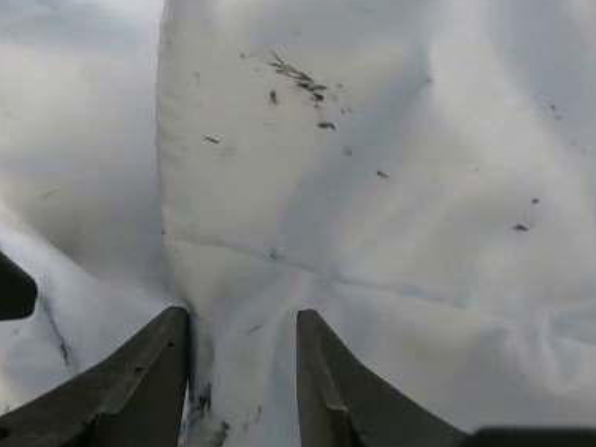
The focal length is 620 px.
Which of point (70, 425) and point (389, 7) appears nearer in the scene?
point (70, 425)

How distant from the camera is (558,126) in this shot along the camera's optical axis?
0.197m

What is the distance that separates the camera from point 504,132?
203mm

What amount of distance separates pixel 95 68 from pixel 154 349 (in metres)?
0.173

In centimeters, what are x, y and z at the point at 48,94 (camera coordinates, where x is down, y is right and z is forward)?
(-5.2, -10.1, 24.7)

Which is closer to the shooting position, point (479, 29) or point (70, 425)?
point (70, 425)

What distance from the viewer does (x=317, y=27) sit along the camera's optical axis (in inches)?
8.65

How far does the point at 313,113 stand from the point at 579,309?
10.6 centimetres

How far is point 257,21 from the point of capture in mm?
225

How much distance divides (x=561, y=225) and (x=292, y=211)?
3.38 inches

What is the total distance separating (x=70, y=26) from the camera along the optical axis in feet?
0.830

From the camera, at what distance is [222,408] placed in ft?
0.714

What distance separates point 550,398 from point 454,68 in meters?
0.108

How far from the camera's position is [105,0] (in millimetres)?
254

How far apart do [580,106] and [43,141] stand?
19.4 centimetres

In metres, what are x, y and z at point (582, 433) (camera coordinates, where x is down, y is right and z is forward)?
(0.012, 0.016, 0.035)

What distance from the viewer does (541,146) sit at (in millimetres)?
199

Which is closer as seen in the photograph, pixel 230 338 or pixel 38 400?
pixel 38 400

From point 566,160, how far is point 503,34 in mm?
45

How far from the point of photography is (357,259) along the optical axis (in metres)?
0.212

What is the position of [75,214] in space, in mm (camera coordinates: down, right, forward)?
(-3, -88, 241)
